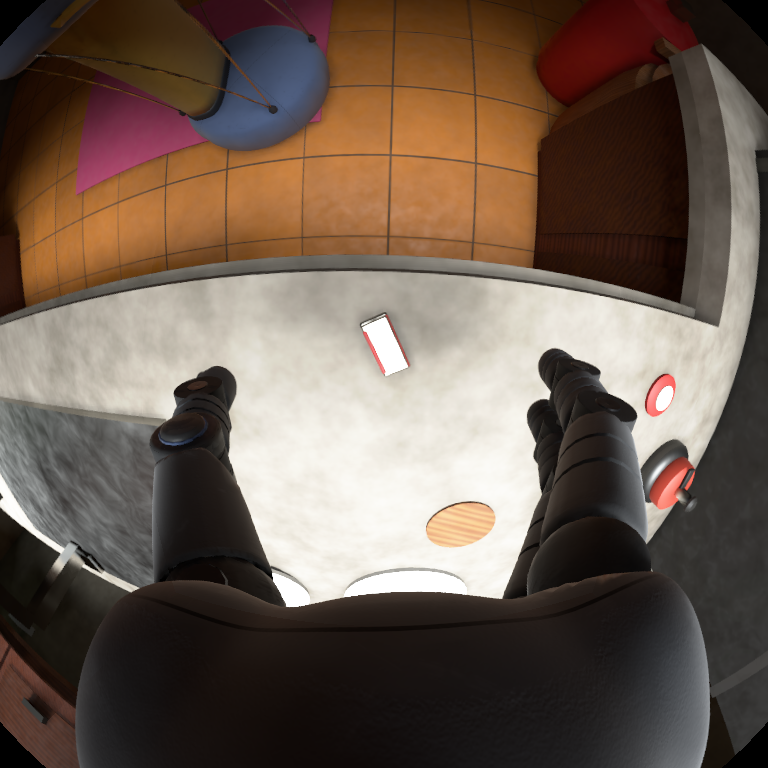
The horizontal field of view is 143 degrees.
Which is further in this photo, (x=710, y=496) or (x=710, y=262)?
(x=710, y=496)

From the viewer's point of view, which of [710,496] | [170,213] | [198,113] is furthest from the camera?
[170,213]

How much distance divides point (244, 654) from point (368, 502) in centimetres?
38.5

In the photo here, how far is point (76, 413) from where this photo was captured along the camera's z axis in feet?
1.044

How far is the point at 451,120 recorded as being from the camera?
836mm

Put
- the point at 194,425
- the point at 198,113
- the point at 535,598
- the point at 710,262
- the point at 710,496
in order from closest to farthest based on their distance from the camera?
1. the point at 535,598
2. the point at 194,425
3. the point at 710,262
4. the point at 710,496
5. the point at 198,113

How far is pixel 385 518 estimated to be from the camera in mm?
399

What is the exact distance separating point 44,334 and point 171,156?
1111mm

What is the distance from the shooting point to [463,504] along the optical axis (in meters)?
0.384

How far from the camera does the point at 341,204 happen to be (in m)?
0.985

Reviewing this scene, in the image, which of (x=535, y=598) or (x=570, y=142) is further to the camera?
(x=570, y=142)

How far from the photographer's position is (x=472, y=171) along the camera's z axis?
925mm

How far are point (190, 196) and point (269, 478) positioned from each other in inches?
48.68

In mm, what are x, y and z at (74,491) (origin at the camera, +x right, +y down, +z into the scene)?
(-675, 234, 398)

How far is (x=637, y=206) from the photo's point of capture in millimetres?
460

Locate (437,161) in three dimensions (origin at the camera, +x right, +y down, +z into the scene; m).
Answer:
(0.196, -0.814, 0.913)

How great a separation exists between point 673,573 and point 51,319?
1.298 m

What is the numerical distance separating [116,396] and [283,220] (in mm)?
928

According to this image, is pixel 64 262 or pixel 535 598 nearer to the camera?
pixel 535 598

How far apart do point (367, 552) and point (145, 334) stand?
439mm

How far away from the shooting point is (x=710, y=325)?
0.907 feet

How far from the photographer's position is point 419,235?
1035 millimetres

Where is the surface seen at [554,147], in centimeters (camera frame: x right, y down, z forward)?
(59.7, -82.7, 73.6)
